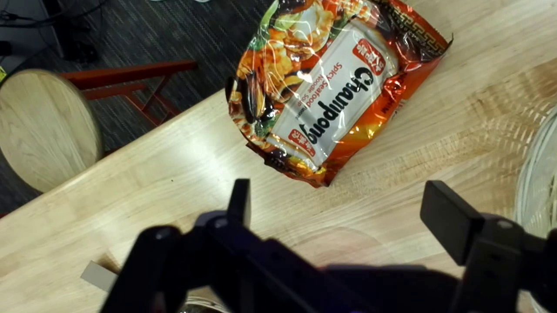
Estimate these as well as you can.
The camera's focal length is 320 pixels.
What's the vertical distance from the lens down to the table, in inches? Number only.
11.7
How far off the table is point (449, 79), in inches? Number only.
0.0
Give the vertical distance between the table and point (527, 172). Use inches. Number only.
2.1
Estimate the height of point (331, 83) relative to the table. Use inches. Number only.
1.7
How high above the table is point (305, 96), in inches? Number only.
1.7
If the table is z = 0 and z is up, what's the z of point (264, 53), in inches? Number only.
1.6
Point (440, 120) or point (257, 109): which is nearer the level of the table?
point (440, 120)
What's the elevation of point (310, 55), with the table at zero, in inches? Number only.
1.6
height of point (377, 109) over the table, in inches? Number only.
1.6
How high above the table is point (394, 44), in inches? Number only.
1.2
